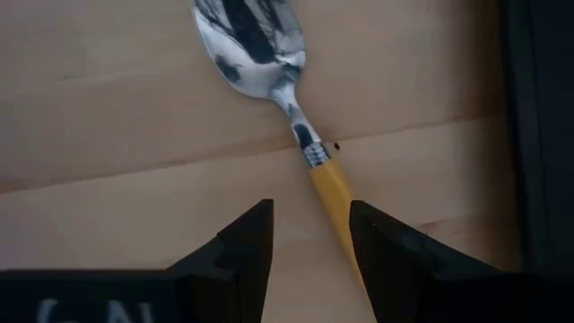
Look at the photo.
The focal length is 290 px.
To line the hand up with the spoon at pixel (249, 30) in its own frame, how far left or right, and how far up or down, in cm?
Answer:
2.7 centimetres left; 6.7 centimetres up
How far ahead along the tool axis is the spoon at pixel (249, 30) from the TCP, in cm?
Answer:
3.9 centimetres
